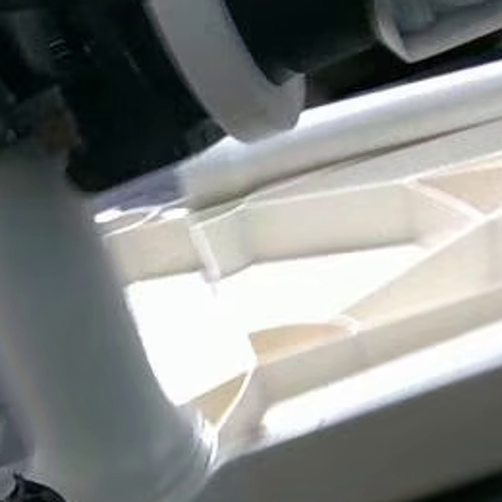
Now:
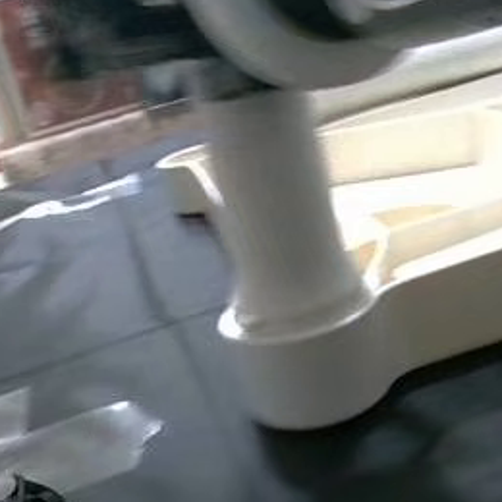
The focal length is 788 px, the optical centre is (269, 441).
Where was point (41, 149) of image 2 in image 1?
hidden
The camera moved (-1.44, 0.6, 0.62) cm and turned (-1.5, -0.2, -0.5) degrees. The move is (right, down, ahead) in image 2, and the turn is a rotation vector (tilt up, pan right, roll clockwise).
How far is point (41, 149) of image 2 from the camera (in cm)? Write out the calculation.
In image 1: hidden, so can't triangulate
Depth ≈ 122.7 cm
